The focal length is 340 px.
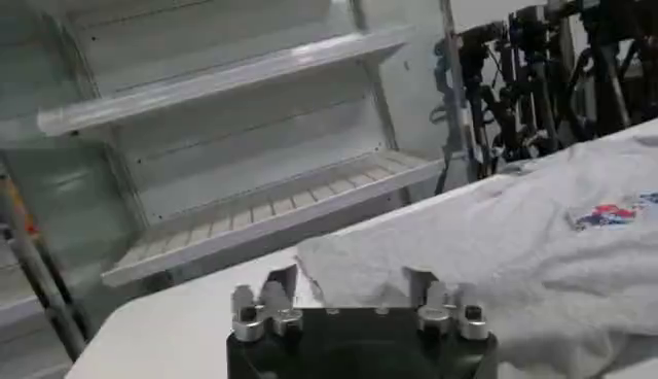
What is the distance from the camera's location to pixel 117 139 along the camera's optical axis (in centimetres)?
107.4

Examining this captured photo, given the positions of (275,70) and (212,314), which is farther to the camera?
(275,70)

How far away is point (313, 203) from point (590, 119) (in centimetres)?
119.3

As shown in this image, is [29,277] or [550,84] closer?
[29,277]

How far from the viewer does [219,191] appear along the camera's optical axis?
118.1cm

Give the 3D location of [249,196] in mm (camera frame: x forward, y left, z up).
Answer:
(1148, 273, -8)

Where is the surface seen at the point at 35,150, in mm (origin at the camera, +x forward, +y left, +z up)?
(725, 635, 93)

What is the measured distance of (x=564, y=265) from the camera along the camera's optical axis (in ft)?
0.953

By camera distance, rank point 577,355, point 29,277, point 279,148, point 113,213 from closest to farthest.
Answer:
point 577,355 → point 29,277 → point 113,213 → point 279,148

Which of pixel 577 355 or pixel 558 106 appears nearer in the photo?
pixel 577 355

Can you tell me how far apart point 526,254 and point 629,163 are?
271 millimetres

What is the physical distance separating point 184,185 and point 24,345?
71.0 cm

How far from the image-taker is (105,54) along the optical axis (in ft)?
3.407

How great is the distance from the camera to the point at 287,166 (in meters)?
1.221

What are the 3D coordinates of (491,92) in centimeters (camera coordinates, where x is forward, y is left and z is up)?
(106.3, -51.0, 32.0)

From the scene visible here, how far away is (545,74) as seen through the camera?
44.98 inches

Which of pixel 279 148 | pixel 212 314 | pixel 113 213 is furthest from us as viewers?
pixel 279 148

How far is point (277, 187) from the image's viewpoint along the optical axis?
3.756 ft

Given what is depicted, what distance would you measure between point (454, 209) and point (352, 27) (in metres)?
0.969

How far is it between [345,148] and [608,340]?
108.5 centimetres

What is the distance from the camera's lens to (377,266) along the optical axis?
0.374 m

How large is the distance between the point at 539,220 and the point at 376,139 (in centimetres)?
92.7

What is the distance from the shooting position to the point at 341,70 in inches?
47.19
